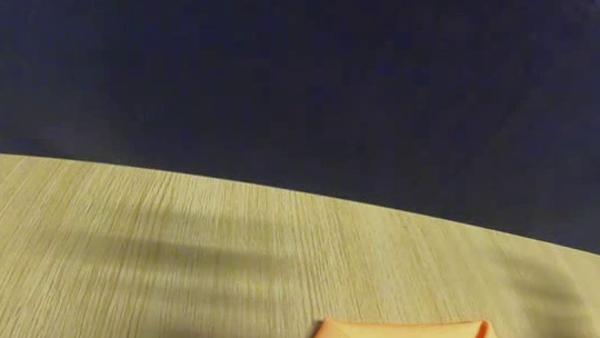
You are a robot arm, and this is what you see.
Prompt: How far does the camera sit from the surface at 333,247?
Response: 290 mm.

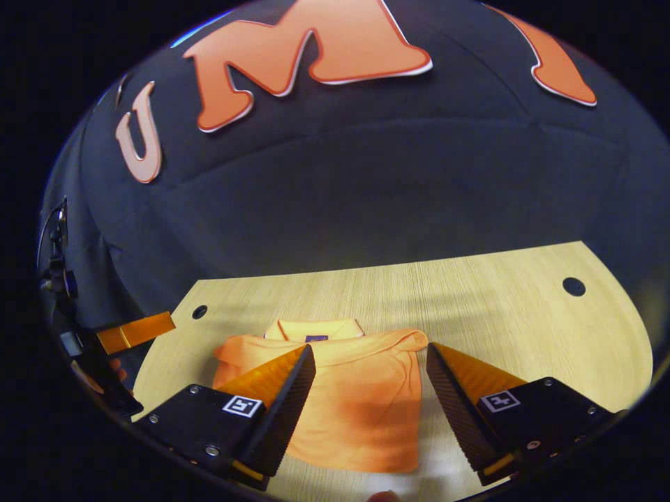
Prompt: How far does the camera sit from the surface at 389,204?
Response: 341 mm.

